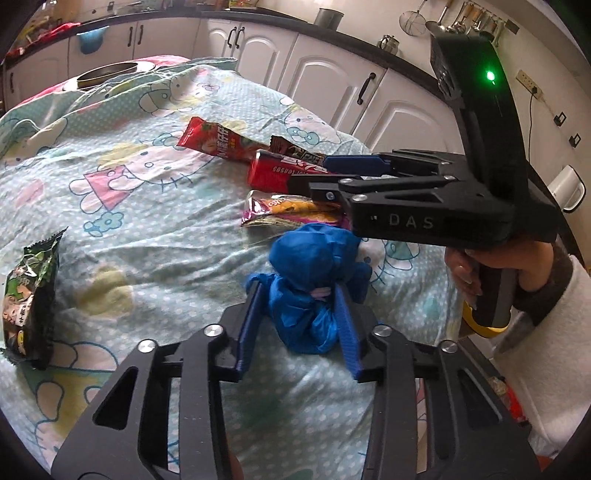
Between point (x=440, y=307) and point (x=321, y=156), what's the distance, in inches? 6.9
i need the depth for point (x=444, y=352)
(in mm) 60
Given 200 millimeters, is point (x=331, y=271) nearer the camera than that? Yes.
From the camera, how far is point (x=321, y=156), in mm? 203
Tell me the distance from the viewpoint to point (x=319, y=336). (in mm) 107
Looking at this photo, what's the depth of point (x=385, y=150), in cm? 70.0
